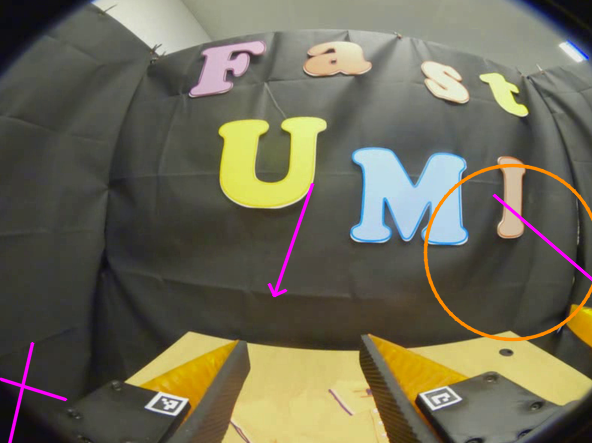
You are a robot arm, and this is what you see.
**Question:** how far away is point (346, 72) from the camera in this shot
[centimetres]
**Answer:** ~76.2cm

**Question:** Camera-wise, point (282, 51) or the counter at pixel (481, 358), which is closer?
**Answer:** the counter at pixel (481, 358)

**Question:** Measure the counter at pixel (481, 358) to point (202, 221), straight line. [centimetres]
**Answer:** ~104.0cm

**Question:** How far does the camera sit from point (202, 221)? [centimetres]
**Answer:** ~75.2cm

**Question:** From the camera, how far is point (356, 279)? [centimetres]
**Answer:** ~69.5cm

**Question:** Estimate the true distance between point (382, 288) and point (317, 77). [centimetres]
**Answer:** ~89.3cm

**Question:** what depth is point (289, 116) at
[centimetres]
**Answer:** ~76.7cm

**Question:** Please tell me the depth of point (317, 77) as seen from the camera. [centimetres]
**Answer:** ~77.1cm

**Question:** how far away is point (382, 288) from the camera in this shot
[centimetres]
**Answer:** ~67.1cm

